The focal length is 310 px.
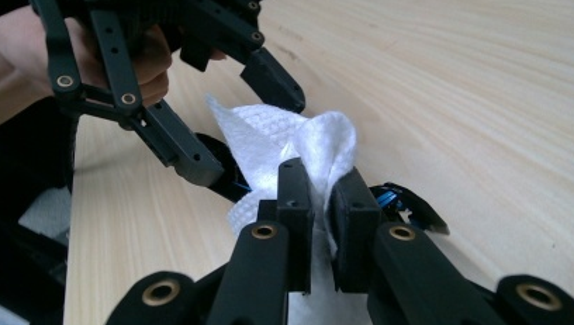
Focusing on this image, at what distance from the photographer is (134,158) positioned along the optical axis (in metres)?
0.302

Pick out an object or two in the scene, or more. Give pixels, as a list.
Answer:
- crumpled white wipe [289, 139]

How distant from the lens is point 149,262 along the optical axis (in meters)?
0.211

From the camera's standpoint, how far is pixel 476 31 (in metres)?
0.252

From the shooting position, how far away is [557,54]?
208 mm

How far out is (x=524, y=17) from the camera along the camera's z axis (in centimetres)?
24.3

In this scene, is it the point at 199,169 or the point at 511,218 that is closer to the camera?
the point at 199,169

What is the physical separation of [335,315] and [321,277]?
0.037 feet

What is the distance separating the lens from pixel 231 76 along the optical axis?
34.5 cm

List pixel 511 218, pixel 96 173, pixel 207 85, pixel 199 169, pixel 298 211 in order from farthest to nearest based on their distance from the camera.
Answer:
pixel 207 85
pixel 96 173
pixel 511 218
pixel 199 169
pixel 298 211

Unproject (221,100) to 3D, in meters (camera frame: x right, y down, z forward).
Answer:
(-0.068, -0.064, 0.317)

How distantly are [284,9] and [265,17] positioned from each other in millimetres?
29

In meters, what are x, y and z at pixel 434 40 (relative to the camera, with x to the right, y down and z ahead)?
(0.127, -0.106, 0.263)

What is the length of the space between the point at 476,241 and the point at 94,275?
24.6 cm

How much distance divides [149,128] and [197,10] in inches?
2.65

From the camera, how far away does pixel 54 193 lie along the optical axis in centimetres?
123.9

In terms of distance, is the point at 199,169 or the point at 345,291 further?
the point at 199,169

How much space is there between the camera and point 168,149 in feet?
0.435
